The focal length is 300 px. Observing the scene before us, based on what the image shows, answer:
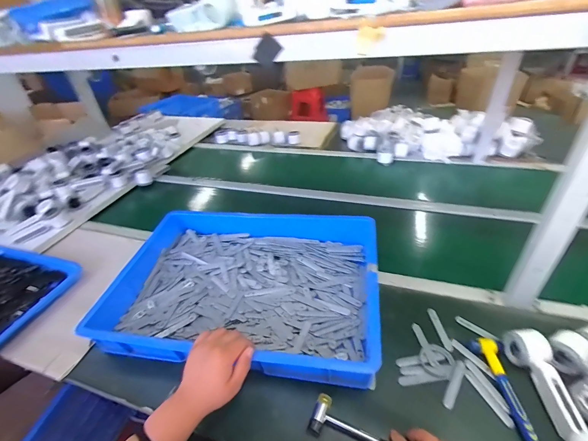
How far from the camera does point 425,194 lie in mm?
1279

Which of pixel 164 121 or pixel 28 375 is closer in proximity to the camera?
pixel 28 375

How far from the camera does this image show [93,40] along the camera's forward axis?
2.569 feet

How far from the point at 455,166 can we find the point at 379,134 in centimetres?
33.8

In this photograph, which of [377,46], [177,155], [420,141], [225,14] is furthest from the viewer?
[177,155]

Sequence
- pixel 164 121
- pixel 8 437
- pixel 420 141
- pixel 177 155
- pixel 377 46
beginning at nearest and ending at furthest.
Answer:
pixel 377 46, pixel 8 437, pixel 420 141, pixel 177 155, pixel 164 121

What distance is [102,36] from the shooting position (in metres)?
0.806

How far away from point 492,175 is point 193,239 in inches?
45.12

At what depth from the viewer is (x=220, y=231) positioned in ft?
2.993

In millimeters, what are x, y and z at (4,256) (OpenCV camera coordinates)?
(-883, 110, 908)

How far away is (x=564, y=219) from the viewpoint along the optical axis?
0.504 meters

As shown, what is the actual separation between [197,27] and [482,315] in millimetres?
873

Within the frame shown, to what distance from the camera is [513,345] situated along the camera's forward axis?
1.828ft

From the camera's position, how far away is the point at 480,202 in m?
1.228

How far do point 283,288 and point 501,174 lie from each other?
100.8 cm

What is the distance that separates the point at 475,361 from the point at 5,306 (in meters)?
1.102

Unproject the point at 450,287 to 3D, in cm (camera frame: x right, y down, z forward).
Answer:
(37.8, 16.1, 71.8)

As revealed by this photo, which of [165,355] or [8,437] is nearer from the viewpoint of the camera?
[165,355]

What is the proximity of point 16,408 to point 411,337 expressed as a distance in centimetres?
114.6

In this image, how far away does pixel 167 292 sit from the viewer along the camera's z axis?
75.0 cm

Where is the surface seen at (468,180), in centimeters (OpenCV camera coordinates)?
(70.8, -16.3, 120.9)

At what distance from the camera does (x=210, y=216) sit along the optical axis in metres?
0.910

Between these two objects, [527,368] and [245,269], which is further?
[245,269]
